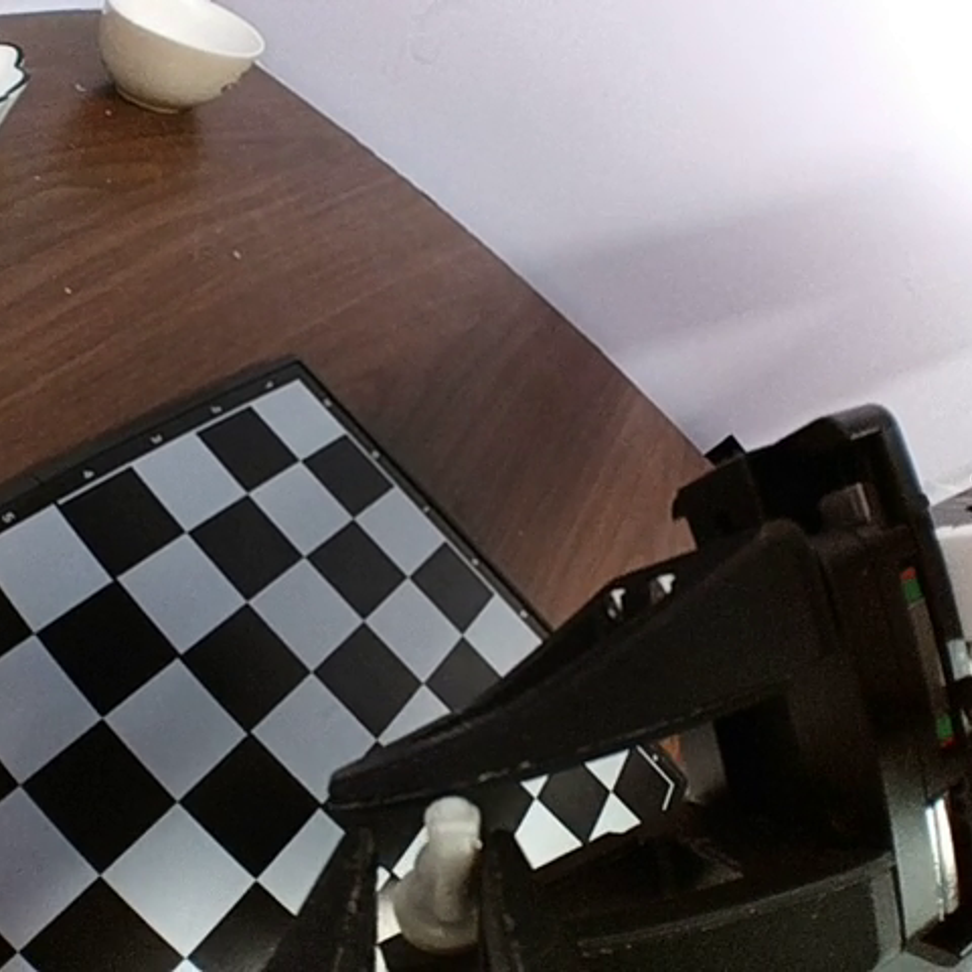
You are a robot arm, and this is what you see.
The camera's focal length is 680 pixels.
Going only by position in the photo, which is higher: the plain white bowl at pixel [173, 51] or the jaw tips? The plain white bowl at pixel [173, 51].
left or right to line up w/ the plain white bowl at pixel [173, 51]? Left.
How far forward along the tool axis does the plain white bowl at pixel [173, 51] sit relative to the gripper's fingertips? 350 mm.
